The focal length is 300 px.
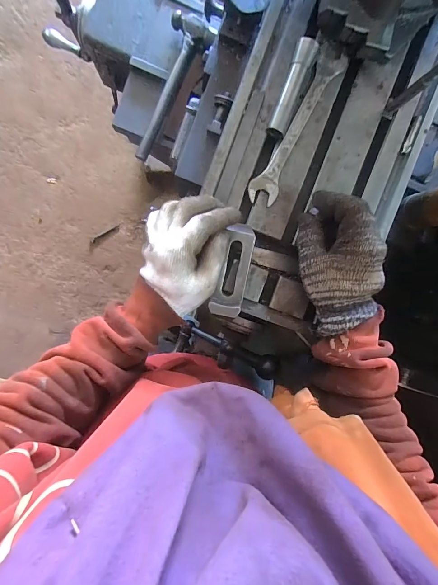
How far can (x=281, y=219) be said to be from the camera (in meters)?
0.380

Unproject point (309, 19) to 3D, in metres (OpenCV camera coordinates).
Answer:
(0.110, -0.331, 0.364)

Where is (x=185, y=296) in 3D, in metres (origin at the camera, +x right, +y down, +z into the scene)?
(-0.038, 0.005, 0.339)

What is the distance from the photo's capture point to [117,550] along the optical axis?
13.7 centimetres

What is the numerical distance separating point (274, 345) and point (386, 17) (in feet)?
2.119

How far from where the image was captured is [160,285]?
13.10 inches

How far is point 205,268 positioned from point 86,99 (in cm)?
114.1

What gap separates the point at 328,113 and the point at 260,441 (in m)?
0.384

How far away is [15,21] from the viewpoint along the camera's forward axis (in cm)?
105.8

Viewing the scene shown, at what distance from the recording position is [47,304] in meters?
1.216

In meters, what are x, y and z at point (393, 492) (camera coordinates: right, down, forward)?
(0.128, 0.146, 0.220)

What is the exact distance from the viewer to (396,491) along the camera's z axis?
221 millimetres

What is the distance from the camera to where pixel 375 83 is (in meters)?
0.377

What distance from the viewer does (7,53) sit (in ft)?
3.541

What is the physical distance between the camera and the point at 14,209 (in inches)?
45.53

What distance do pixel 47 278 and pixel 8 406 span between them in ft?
3.499

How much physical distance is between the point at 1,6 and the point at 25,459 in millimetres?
1512

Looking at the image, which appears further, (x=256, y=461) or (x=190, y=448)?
(x=256, y=461)

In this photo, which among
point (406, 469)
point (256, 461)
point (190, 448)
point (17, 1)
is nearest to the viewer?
point (190, 448)

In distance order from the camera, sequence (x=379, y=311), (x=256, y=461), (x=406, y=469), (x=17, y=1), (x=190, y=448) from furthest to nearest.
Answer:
1. (x=17, y=1)
2. (x=379, y=311)
3. (x=406, y=469)
4. (x=256, y=461)
5. (x=190, y=448)

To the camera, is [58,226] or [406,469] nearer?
[406,469]

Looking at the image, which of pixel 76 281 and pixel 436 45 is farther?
pixel 76 281

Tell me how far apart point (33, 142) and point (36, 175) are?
117 millimetres
